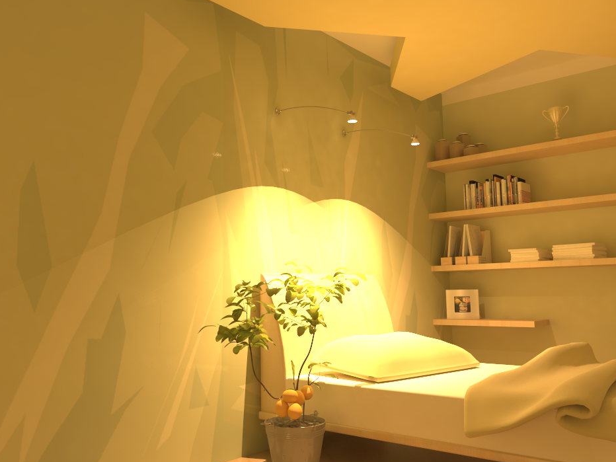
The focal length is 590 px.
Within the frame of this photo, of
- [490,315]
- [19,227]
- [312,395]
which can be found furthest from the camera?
[490,315]

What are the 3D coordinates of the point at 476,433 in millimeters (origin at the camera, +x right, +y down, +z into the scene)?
(597, 717, 2081)

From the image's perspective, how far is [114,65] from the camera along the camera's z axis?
2.48 metres

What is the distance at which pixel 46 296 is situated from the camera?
2178 mm

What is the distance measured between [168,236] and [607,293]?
9.73ft

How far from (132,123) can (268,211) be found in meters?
0.90

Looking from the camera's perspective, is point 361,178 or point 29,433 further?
point 361,178

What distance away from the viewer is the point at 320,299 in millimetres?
3209

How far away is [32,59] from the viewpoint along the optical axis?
2206 millimetres

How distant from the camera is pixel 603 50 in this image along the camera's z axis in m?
3.39

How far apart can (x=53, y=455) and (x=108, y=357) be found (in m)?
0.40

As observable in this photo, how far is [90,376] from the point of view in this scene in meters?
2.29

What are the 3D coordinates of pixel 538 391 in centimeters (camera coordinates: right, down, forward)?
(83, 58, 212)

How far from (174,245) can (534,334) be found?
2.81 metres

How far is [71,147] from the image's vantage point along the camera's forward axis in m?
2.30

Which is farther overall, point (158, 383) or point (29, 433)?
point (158, 383)

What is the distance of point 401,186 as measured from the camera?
4220 millimetres

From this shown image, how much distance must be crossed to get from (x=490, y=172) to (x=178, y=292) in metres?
2.83

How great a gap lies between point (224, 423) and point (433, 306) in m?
2.15

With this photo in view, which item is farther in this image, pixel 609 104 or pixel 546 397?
pixel 609 104

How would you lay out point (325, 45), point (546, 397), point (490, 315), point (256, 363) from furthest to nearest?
1. point (490, 315)
2. point (325, 45)
3. point (256, 363)
4. point (546, 397)

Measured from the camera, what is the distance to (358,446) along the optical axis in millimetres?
3022

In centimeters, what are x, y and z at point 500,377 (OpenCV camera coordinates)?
(75, 57, 228)
